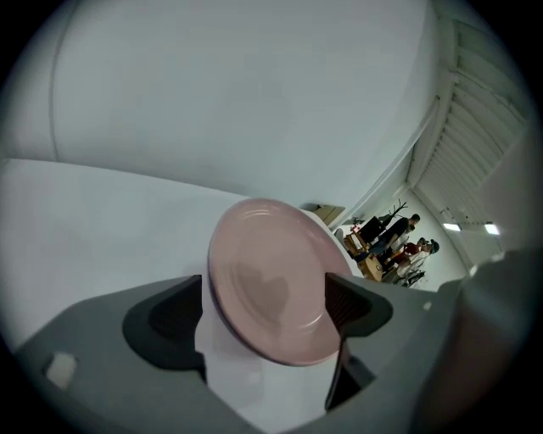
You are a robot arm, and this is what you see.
### Estimate depth: point (183, 123). I need it in millimeters.
219

### How much further from the camera does point (349, 198) appear to be than point (213, 197), in millimeters?
722

### Please tell me the depth of point (282, 117) as seen from the camera. I need it in millimeters.
307

### depth of point (193, 273)
I need it in millimeters.
142

### what depth is point (242, 142) at
I need it in millimeters.
320

### Give me the depth of point (152, 253). I need it in millimeters.
126

### Find the distance between point (242, 142) and point (152, 253). I need it in millimeters.
324

